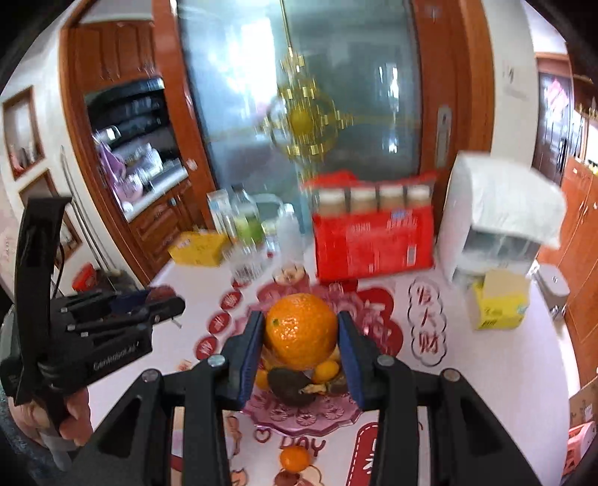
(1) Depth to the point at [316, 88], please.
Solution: Measured from the camera, the point at [316, 88] is 43.4 cm away.
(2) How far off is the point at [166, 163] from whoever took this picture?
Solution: Relative to the camera, the point at [166, 163] sits at a depth of 147.1 cm.
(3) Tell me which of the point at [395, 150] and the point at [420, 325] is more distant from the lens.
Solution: For the point at [395, 150] versus the point at [420, 325], the deeper object is the point at [395, 150].
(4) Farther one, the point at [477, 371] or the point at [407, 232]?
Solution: Measured from the camera, the farther of the point at [477, 371] and the point at [407, 232] is the point at [407, 232].
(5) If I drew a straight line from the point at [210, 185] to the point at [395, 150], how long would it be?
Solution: The distance separating the point at [210, 185] and the point at [395, 150] is roughly 54.6 cm.
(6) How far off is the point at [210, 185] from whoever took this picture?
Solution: In this image, the depth of the point at [210, 185] is roughly 65.9 cm.
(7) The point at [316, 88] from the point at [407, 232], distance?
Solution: The point at [316, 88] and the point at [407, 232] are 39.8 cm apart.
